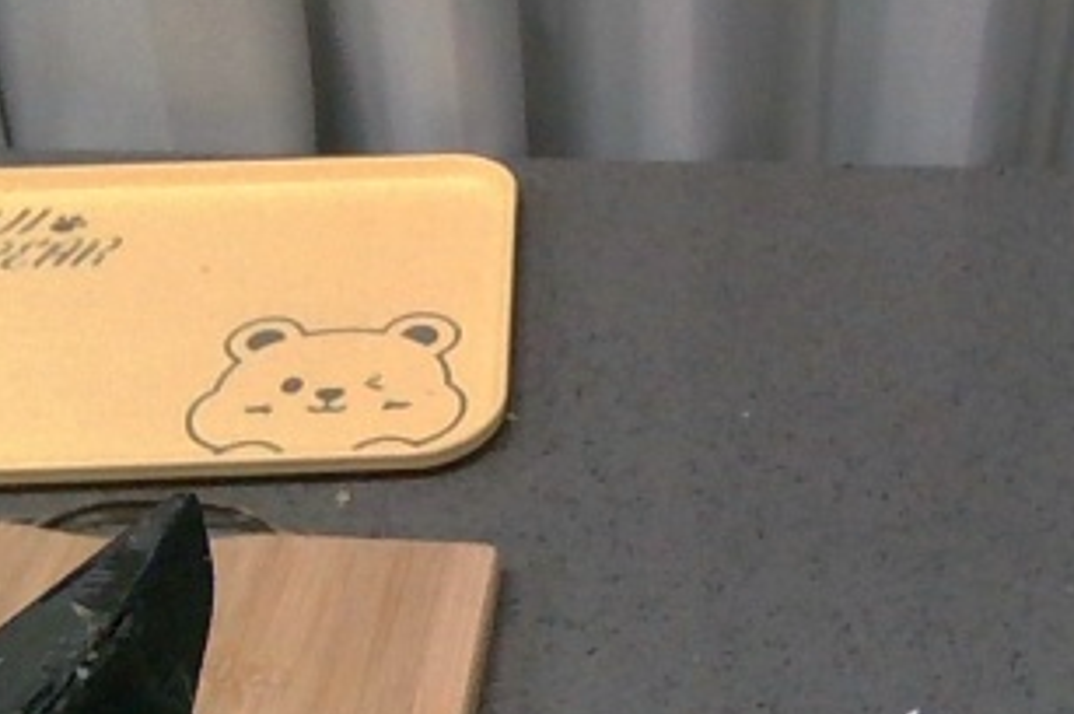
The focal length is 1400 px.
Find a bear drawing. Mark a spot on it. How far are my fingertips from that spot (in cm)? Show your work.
Where the fingertips would meet: at (748, 533), depth ≈ 10.0 cm
Bear drawing: at (306, 393), depth ≈ 55.3 cm
Ahead = object depth − fingertip depth = 55.3 − 10.0 = 45.3 cm
Right of the fingertips ≈ -14.0 cm
Down from the fingertips ≈ 4.7 cm
Straight-line distance = √(ahead² + right² + down²) = √(45.3² + (-14.0)² + 4.7²) = 47.6 cm
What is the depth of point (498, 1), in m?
0.694
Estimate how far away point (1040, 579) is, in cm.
46.4
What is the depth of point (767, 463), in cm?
51.5
